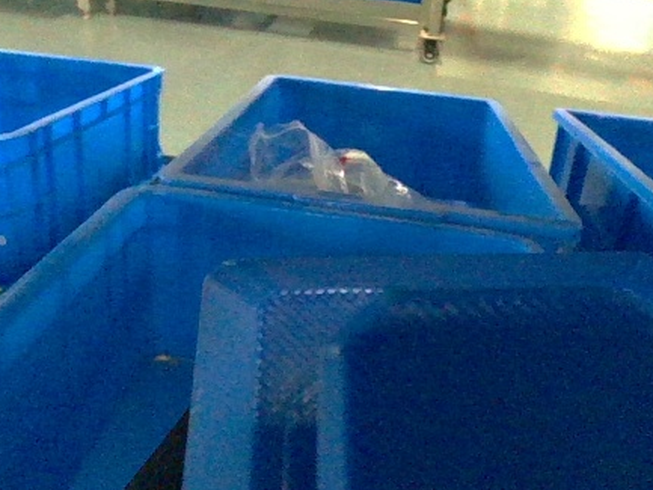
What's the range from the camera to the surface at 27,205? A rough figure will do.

24 inches

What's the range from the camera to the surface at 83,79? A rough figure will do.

37 inches

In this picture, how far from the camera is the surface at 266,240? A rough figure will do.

19 inches

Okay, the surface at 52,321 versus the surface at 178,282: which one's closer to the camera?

the surface at 52,321

